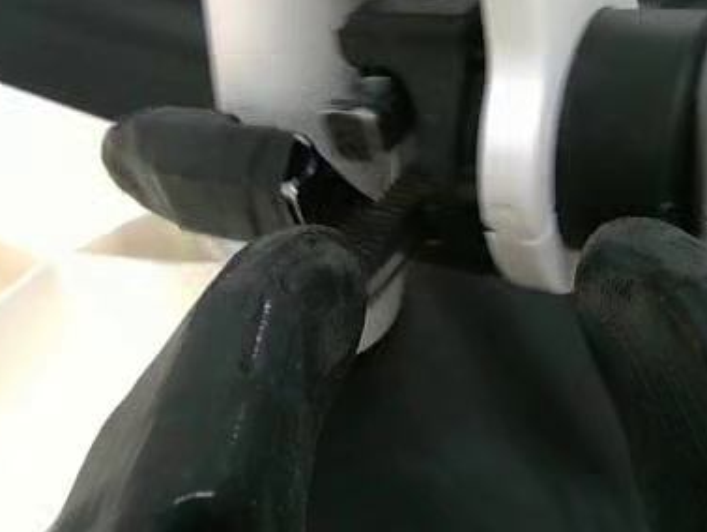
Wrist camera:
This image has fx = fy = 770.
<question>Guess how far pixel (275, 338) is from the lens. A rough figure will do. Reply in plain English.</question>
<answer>About 3 inches from the camera.</answer>
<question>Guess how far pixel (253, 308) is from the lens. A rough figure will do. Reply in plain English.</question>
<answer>About 3 inches from the camera.</answer>
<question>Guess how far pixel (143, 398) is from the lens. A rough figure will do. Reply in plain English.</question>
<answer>About 3 inches from the camera.</answer>
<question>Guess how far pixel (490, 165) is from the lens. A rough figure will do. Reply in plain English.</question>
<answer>About 5 inches from the camera.</answer>
